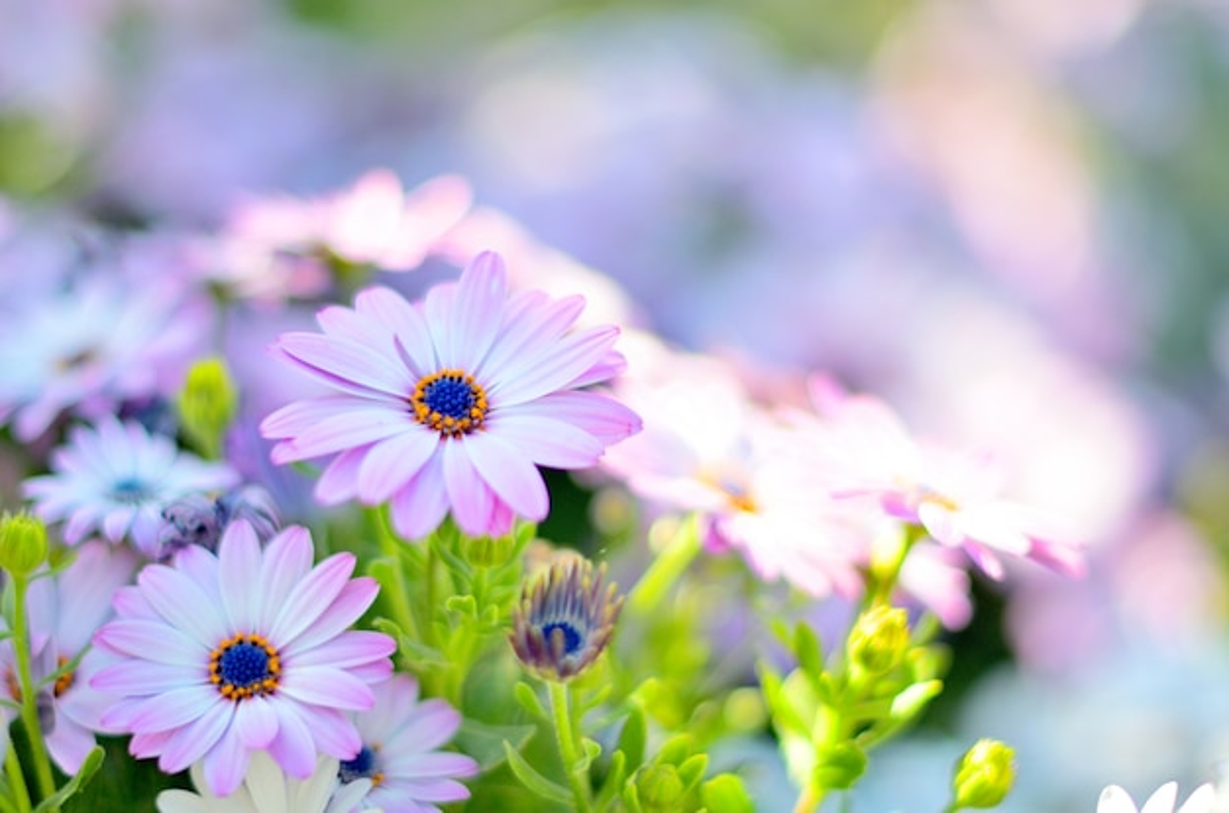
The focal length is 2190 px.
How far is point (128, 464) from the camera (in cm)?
38.8
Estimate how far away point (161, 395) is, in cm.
43.7
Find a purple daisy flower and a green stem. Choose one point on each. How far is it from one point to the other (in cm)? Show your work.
Purple daisy flower: at (454, 399), depth: about 34.5 cm
Green stem: at (30, 692), depth: about 33.4 cm
Difference across the image: about 7.8 cm
Depth difference = 34.5 - 33.4 = 1.1 cm
Total distance = sqrt(difference across the image^2 + depth difference^2) = sqrt(7.8^2 + 1.1^2) = 7.9 cm
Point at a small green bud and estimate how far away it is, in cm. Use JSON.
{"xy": [207, 405], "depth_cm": 40.9}
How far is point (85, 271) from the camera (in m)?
0.486
